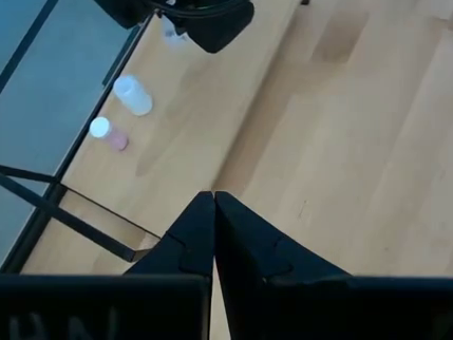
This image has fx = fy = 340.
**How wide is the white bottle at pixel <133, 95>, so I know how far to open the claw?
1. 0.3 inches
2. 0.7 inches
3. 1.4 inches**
3. 1.4 inches

